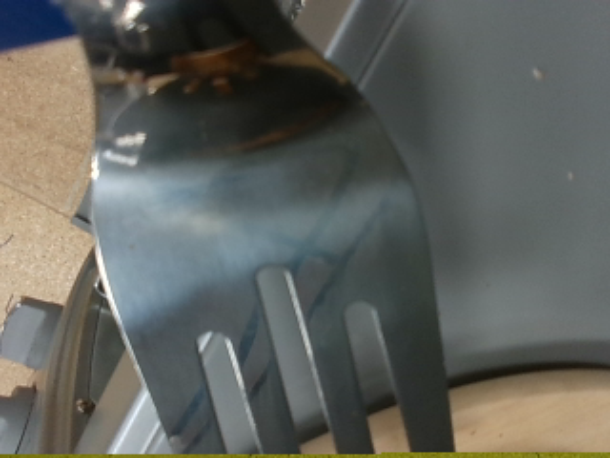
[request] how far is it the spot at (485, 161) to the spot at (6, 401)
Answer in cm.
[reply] Approximately 21.4 cm.
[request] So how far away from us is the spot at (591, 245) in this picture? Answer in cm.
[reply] Approximately 14.1 cm.
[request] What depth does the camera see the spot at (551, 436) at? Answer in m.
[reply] 0.143 m.
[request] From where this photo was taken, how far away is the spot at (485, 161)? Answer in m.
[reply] Somewhere near 0.131 m.
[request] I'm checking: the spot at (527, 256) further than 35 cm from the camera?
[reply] nope
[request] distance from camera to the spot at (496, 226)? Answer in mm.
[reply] The spot at (496, 226) sits about 138 mm away.
